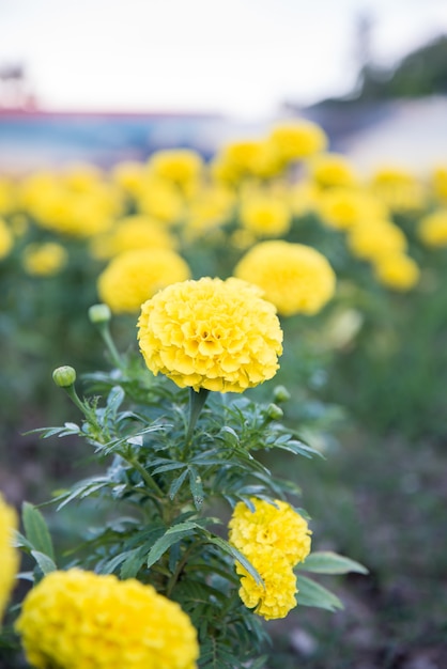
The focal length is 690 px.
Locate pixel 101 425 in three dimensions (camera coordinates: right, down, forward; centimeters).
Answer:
(-20, 15, 111)

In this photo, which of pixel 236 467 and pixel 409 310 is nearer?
pixel 236 467

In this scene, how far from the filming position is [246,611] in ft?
3.82

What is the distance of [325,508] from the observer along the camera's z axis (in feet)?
8.86

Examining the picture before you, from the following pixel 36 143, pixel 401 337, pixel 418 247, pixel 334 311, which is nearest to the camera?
pixel 334 311

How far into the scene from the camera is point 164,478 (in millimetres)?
1180

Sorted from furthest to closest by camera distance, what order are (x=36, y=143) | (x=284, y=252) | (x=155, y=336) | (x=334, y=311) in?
(x=36, y=143)
(x=334, y=311)
(x=284, y=252)
(x=155, y=336)

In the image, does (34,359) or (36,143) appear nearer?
(34,359)

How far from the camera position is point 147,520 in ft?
4.16

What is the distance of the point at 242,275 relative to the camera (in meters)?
2.20

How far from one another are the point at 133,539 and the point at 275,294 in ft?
3.64

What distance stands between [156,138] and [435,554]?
717 centimetres

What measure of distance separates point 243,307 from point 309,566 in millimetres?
567

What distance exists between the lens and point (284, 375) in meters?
2.33

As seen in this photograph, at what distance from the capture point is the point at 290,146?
3.30m

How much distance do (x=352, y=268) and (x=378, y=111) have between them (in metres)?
5.65

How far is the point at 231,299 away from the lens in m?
1.12

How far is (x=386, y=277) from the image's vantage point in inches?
151

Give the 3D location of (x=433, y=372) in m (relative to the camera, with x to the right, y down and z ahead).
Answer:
(1.18, 0.21, 3.85)

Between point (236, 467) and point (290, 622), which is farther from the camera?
point (290, 622)

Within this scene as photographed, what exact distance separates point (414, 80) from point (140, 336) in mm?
17432

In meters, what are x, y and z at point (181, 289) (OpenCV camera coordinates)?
(-0.07, -0.07, 1.11)

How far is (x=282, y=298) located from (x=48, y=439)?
1619 mm
